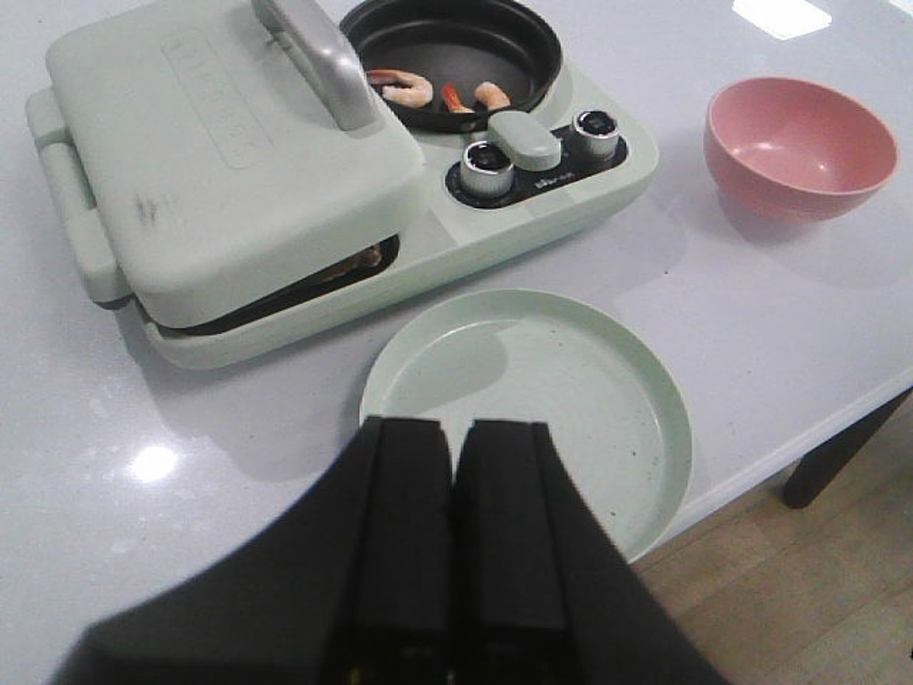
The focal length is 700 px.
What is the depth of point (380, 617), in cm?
7.2
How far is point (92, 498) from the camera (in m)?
0.373
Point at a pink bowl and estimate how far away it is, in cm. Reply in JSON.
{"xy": [793, 149], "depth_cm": 55.9}
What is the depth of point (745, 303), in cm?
48.2
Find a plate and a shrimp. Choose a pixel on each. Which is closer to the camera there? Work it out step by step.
Plate: at (518, 356), depth: about 43.8 cm
Shrimp: at (407, 89), depth: about 50.7 cm
Depths: 43.8 < 50.7
Answer: plate
